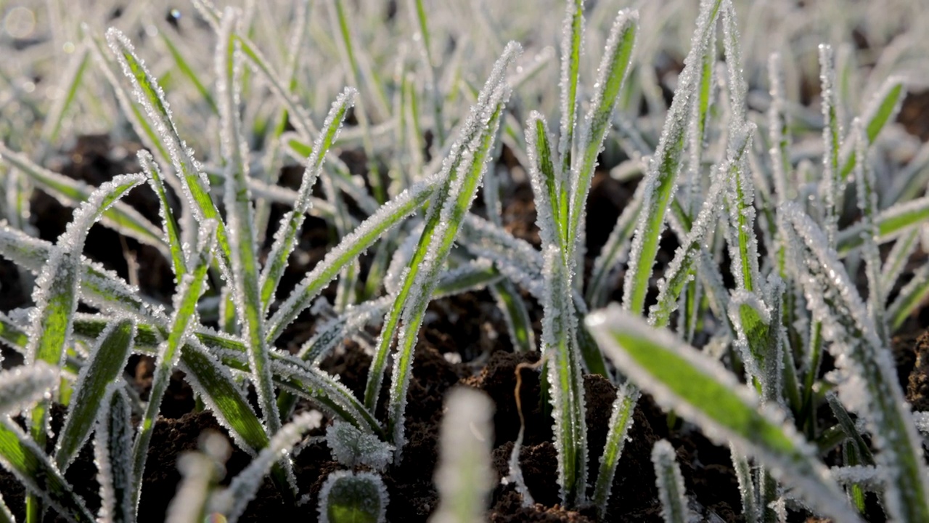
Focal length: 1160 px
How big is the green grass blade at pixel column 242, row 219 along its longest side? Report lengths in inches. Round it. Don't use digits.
three inches
